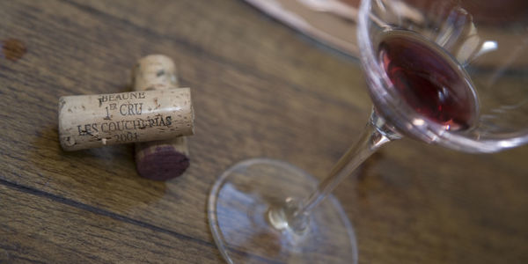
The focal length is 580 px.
how long the wine cork seen at (124, 118) in real life
=> about 4.7 cm
How far do you reckon the glass stem seen at (335, 175) is from the wine cork seen at (124, 118)?
=> about 8.4 cm
